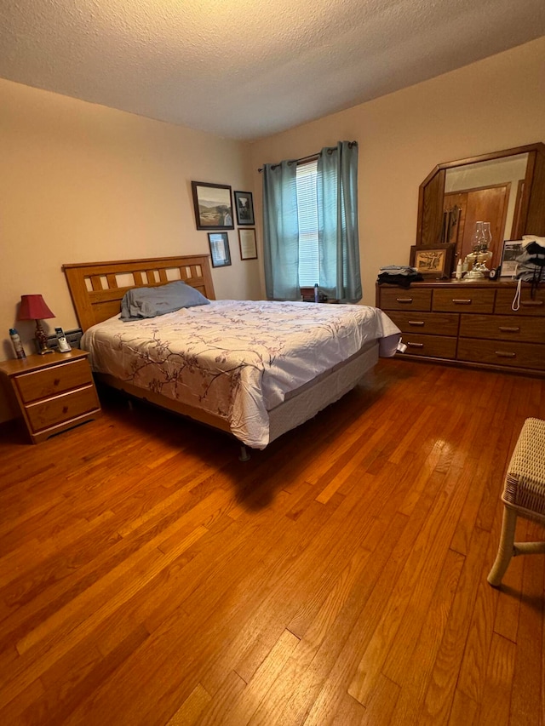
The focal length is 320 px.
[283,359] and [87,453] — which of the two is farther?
[87,453]

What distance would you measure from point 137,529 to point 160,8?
2.68 m

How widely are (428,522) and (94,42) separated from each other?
3205 millimetres

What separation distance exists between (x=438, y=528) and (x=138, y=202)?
11.4 ft

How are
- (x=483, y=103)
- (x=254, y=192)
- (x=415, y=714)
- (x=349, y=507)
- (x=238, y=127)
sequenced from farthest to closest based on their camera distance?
1. (x=254, y=192)
2. (x=238, y=127)
3. (x=483, y=103)
4. (x=349, y=507)
5. (x=415, y=714)

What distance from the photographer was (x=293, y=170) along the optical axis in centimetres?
370

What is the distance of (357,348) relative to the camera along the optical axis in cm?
225

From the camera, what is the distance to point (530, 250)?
241cm

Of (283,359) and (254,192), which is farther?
(254,192)

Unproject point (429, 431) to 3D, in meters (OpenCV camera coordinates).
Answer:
(0.99, 0.44, 2.03)

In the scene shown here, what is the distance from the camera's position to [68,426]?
2381 mm

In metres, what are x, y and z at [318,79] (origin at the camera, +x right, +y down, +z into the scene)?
(0.37, -2.28, 2.59)

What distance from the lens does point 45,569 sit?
4.29ft

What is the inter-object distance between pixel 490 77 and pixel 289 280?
2484mm

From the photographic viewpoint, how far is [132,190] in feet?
9.97

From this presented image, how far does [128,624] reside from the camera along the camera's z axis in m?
1.09

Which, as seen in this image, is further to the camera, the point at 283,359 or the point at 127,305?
the point at 127,305

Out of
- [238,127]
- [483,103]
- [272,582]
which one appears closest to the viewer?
[272,582]

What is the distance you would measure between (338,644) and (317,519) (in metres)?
0.49

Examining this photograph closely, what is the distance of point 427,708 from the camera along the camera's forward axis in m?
0.84

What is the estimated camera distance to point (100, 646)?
1.03 meters

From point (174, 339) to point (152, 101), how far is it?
7.27ft

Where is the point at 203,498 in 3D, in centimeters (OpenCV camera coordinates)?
(-35, 69, 164)
